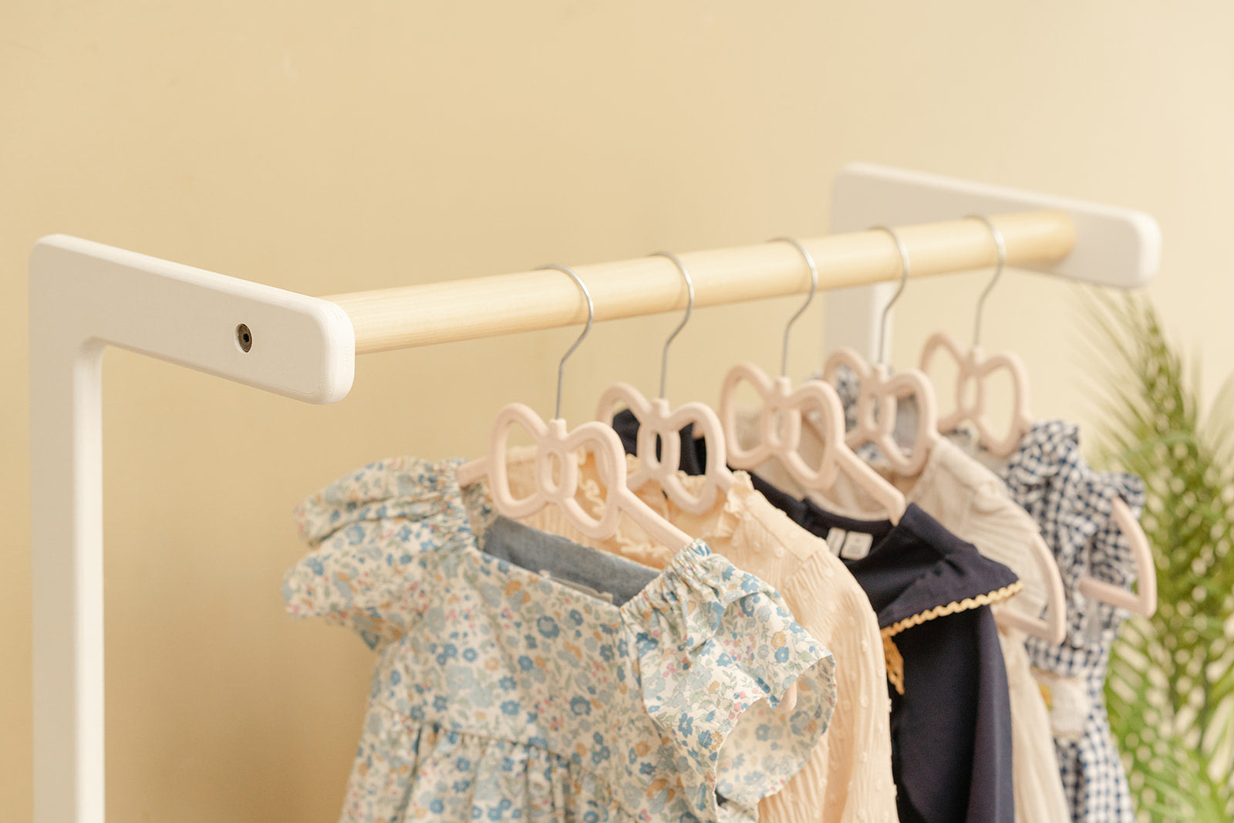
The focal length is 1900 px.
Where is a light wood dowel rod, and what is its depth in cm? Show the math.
Location: (670, 291)
Opposite edges: (355, 322), (1071, 230)
Size in the image = sqrt((1071 - 355)^2 + (322 - 230)^2) = 722 px
Real size ≈ 40.2 cm
Distance = focal length * real size / size in the image = 1900 * 40.2 / 722 = 105.8 cm
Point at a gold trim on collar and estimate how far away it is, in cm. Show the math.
Location: (928, 616)
Opposite edges: (885, 658), (1018, 580)
Size in the image = sqrt((1018 - 885)^2 + (658 - 580)^2) = 154 px
Real size ≈ 9.1 cm
Distance = focal length * real size / size in the image = 1900 * 9.1 / 154 = 112.3 cm
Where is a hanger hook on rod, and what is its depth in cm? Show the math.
Location: (580, 335)
Opposite edges: (559, 419), (573, 269)
Size in the image = sqrt((573 - 559)^2 + (419 - 269)^2) = 151 px
Real size ≈ 8.2 cm
Distance = focal length * real size / size in the image = 1900 * 8.2 / 151 = 103.2 cm
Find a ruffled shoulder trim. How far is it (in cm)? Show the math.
Location: (376, 544)
Opposite edges: (312, 616), (450, 460)
Size in the image = sqrt((450 - 312)^2 + (616 - 460)^2) = 208 px
Real size ≈ 12.0 cm
Distance = focal length * real size / size in the image = 1900 * 12.0 / 208 = 109.6 cm
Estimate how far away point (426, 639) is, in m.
1.100
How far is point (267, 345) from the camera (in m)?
0.894
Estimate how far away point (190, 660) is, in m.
1.219
